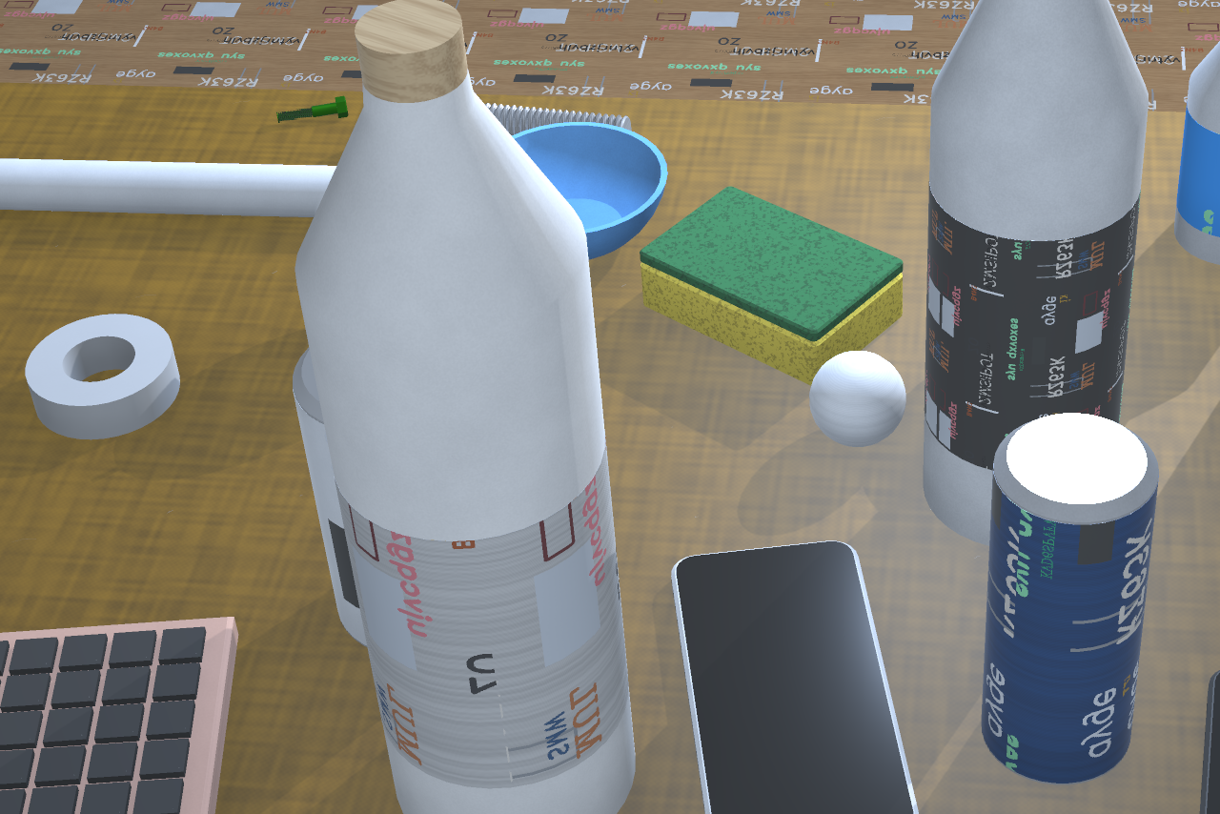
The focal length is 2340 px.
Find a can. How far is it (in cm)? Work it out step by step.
Pixel: (1066, 596)
Edges: (987, 590), (1143, 607)
Apparent span = sqrt((1143 - 987)^2 + (607 - 590)^2) = 157 px
Actual span: about 5.2 cm
Depth = focal length * actual span / apparent span = 2340 * 5.2 / 157 = 77.5 cm
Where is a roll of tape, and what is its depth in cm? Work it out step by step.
Pixel: (110, 396)
Edges: (32, 394), (174, 358)
Apparent span = sqrt((174 - 32)^2 + (394 - 358)^2) = 146 px
Actual span: about 6.2 cm
Depth = focal length * actual span / apparent span = 2340 * 6.2 / 146 = 99.4 cm
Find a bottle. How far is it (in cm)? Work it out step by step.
Pixel: (468, 441)
Edges: (324, 424), (601, 397)
Apparent span = sqrt((601 - 324)^2 + (424 - 397)^2) = 278 px
Actual span: about 8.6 cm
Depth = focal length * actual span / apparent span = 2340 * 8.6 / 278 = 72.4 cm
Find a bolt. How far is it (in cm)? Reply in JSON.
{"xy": [317, 111], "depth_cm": 119.1}
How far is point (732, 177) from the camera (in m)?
1.131
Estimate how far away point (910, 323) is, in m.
1.034
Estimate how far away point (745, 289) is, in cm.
100.9
